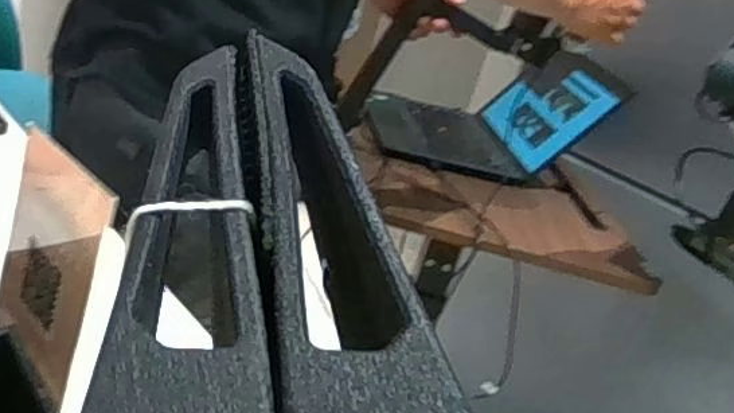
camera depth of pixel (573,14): 37.9in.
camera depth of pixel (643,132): 56.9in.
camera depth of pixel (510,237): 44.5in.
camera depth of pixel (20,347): 15.4in.
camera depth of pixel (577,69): 54.1in.
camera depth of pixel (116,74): 34.2in.
